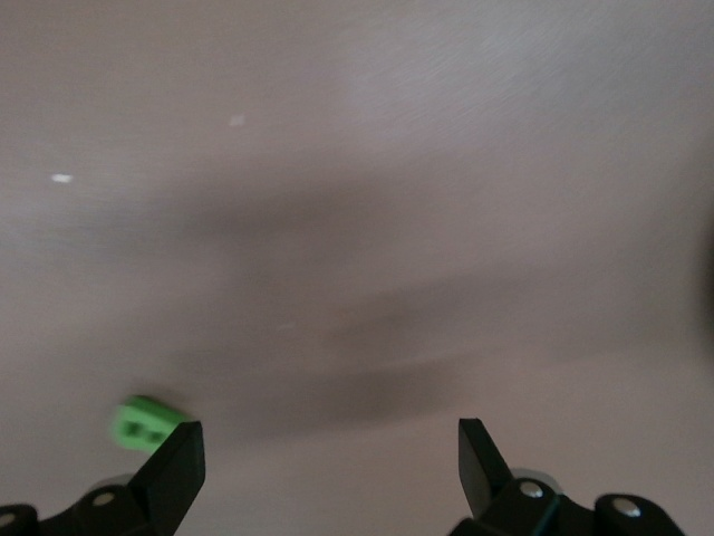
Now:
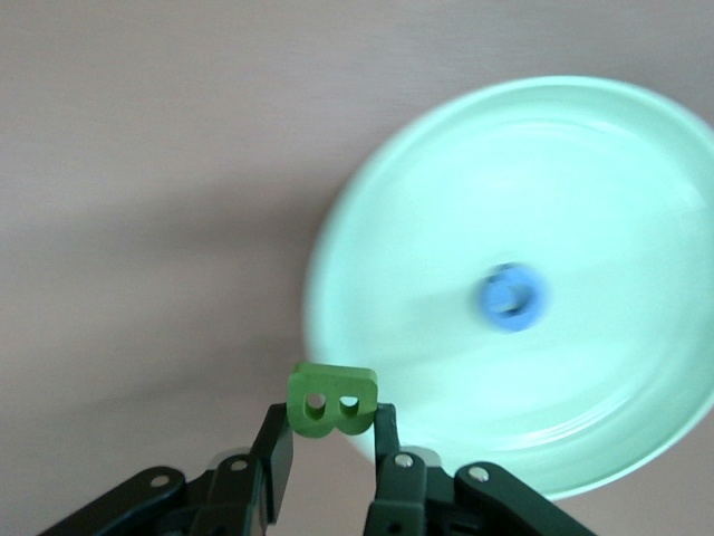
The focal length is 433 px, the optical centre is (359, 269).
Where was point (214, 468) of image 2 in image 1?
on the gripper
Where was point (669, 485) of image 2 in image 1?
out of view
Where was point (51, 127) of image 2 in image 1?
[469, 64]
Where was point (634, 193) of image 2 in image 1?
out of view
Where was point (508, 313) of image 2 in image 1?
out of view
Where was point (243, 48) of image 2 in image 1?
out of view
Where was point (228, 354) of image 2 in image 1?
[609, 317]
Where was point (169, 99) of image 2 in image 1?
[606, 26]
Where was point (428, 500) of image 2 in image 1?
on the gripper
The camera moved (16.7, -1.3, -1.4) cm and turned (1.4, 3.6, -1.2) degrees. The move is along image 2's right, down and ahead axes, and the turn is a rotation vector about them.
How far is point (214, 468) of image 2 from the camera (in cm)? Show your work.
Same point in image 1: it moves with the camera, so can't triangulate
Depth by eye ~ 11.7 cm
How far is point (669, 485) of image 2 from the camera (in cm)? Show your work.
Same point in image 1: out of view, so can't triangulate
Depth by eye ~ 24.4 cm
